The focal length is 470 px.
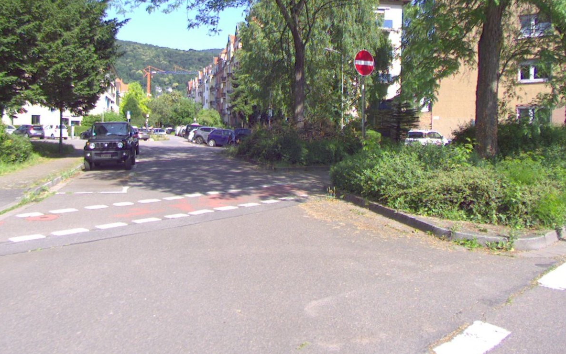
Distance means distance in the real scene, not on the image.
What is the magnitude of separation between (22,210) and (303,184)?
6642 millimetres

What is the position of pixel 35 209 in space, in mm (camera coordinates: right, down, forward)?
(-4361, 591, 7934)

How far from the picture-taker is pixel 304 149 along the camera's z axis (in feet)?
53.0

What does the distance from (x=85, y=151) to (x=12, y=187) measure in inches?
227

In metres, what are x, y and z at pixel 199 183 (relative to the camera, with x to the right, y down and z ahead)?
(-2.15, 0.17, 12.10)

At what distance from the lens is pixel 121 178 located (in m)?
13.1

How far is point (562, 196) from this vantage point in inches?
306

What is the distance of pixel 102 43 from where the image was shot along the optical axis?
61.2 feet

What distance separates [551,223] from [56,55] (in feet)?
49.2

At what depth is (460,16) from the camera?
10.9 meters

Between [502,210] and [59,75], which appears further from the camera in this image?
[59,75]

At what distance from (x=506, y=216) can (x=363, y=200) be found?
257 centimetres

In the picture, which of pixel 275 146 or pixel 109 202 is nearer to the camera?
pixel 109 202

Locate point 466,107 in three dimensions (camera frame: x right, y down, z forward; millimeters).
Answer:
(12517, -4682, 34975)

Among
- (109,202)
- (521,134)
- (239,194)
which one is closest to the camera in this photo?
(109,202)

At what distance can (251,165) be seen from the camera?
55.9 feet

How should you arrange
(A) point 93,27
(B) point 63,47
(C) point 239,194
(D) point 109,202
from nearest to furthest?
(D) point 109,202 → (C) point 239,194 → (B) point 63,47 → (A) point 93,27

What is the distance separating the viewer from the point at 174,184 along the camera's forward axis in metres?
11.8

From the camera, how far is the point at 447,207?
793 cm

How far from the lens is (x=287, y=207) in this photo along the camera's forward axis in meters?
8.92

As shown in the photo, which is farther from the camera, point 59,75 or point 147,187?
point 59,75

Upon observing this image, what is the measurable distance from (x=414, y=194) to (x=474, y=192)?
894mm

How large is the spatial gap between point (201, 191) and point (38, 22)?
31.5 ft
